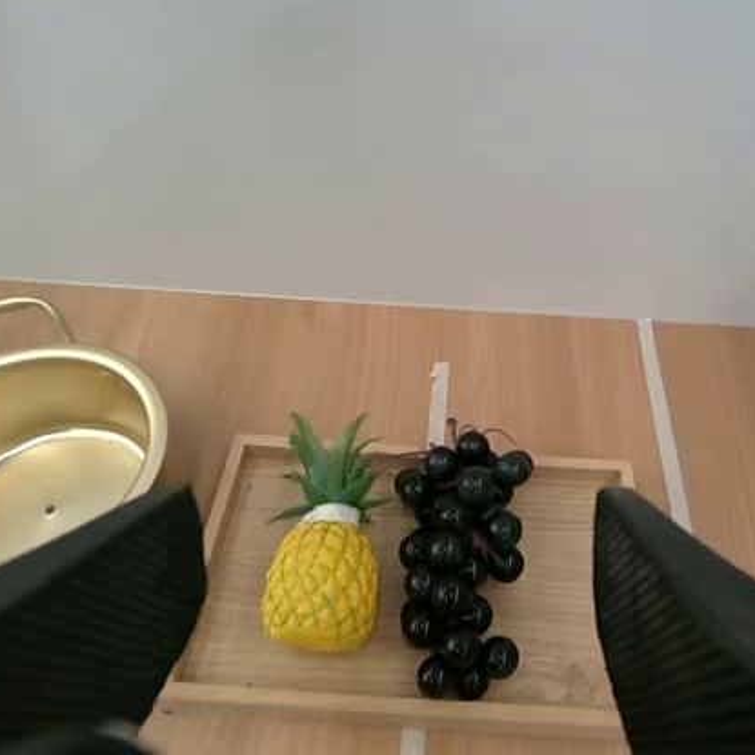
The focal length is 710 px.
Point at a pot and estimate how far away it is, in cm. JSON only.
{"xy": [22, 444], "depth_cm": 45.6}
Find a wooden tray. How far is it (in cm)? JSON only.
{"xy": [231, 664], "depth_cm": 37.7}
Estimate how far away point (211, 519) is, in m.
0.417
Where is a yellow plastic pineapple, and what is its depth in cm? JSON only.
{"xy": [321, 577], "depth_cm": 35.6}
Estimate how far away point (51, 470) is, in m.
0.451
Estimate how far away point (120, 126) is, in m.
0.459
